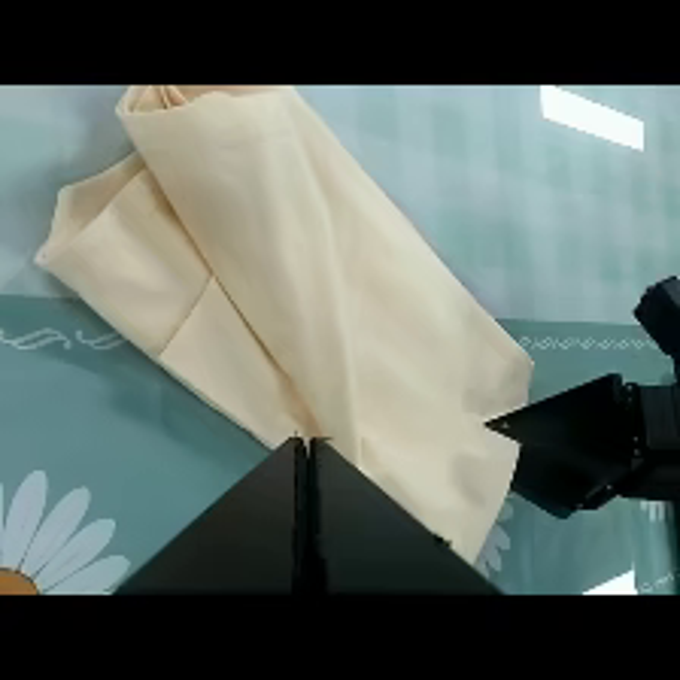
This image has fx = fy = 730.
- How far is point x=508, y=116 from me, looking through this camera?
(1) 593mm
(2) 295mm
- 1
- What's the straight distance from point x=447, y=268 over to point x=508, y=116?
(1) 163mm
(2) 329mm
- 1
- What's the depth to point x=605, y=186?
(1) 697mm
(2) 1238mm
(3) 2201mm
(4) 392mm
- 1
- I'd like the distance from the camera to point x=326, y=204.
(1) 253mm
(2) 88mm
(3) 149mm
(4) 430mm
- 4
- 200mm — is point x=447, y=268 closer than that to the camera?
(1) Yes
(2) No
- 2
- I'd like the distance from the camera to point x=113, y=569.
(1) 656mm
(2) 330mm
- 2
